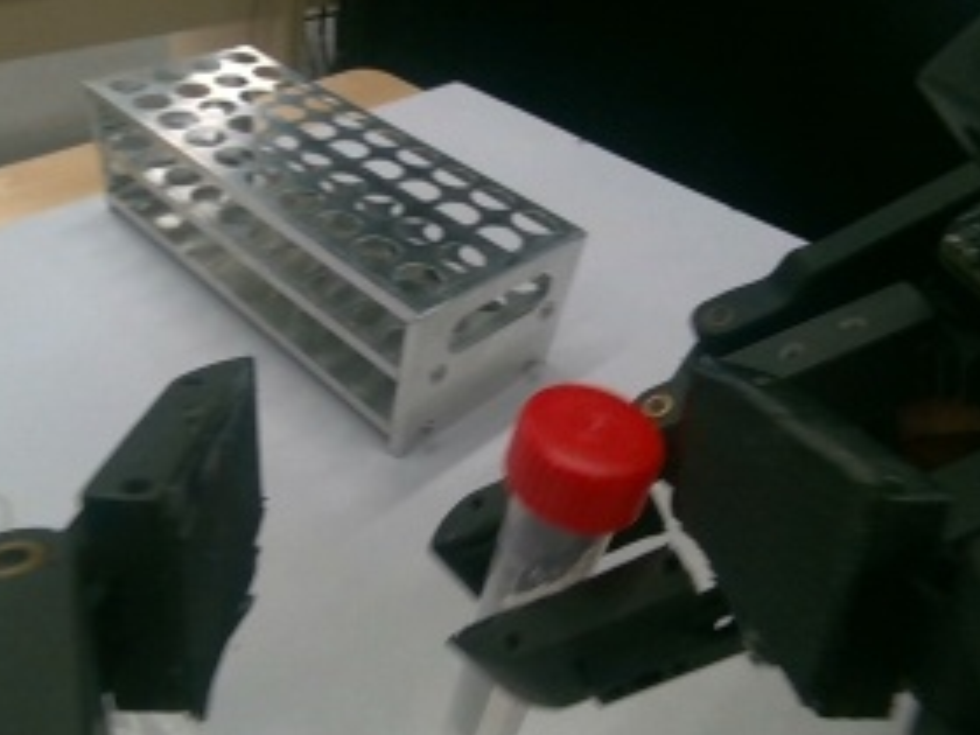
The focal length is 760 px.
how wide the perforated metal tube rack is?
~12.0 cm.
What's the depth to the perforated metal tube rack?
~29.4 cm.
